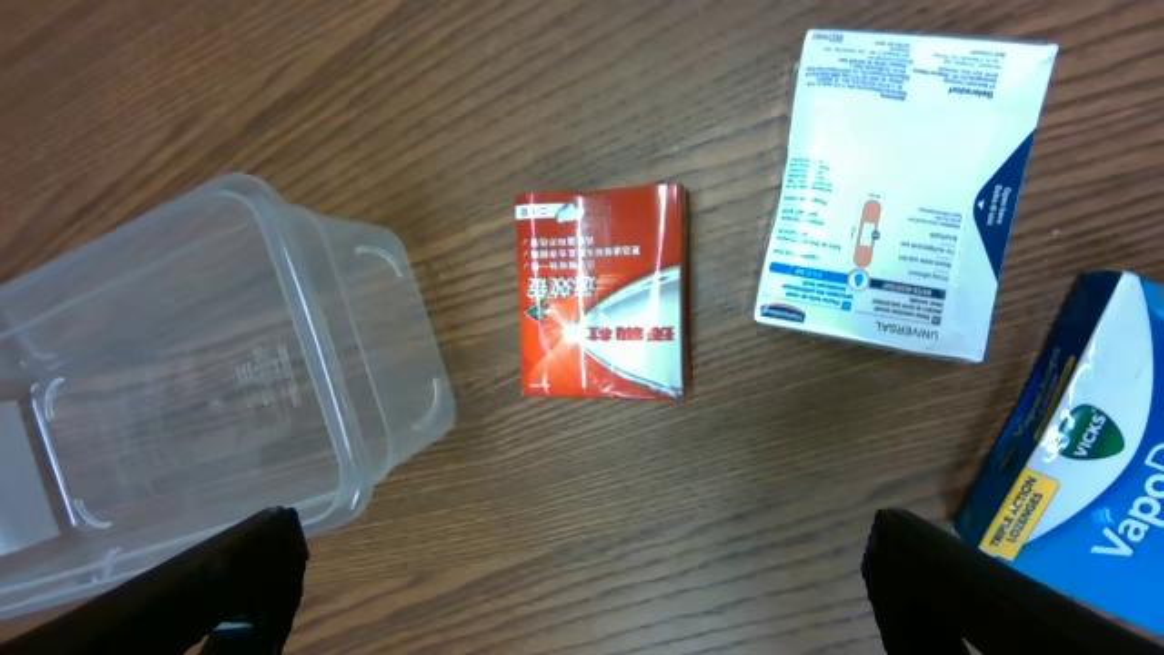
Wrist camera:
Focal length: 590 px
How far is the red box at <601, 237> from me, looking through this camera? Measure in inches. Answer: About 9.6 inches.
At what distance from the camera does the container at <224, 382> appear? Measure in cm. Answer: About 34.2 centimeters.
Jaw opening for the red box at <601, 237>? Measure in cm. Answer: About 7.0 centimeters.
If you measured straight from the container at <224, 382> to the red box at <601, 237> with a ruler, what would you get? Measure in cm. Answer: About 24.7 centimeters.
